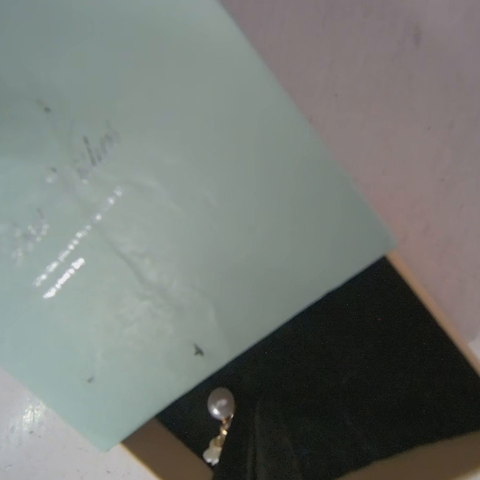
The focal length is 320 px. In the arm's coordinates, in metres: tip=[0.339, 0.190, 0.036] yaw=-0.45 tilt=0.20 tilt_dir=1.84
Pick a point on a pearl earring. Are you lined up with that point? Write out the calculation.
Pearl earring: pixel (222, 406)
Where the gripper would land: (243, 368)
Gap right in the picture ≈ -0.007 m
Gap up in the picture ≈ -0.013 m
Picture right, in the arm's axes = (cos(yaw), sin(yaw)) = (cos(-0.45), sin(-0.45)) = (0.900, -0.435)
Picture up, in the arm's axes = (-sin(yaw), cos(yaw)) = (0.435, 0.900)
Move = gap right × picture right + gap up × picture up = -0.007 × (0.900, -0.435) + (-0.013) × (0.435, 0.900) = (-0.012, -0.009) m
New position = tip + move = (0.339, 0.190) + (-0.012, -0.009) = (0.327, 0.181) m
Distance to move = √((-0.012)² + (-0.009)²) = 0.015 m
Lined up (within 0.02 m)? 0.015 < 0.02, so yes
